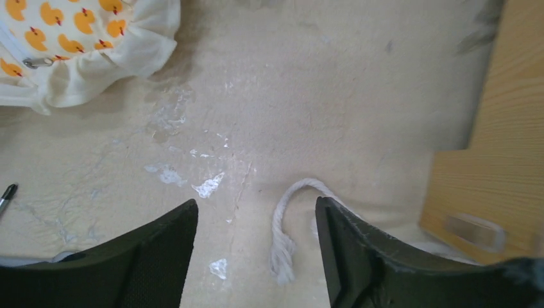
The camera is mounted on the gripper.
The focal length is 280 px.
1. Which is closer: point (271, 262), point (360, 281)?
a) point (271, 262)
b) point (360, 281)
b)
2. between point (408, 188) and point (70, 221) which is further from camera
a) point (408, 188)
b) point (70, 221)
b)
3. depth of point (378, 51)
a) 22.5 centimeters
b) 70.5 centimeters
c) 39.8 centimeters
a)
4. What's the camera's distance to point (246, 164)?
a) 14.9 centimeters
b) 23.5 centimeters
b)
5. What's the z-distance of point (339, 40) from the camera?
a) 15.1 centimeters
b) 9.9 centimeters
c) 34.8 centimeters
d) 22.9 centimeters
d)
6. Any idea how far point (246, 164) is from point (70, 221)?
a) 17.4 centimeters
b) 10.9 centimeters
a)
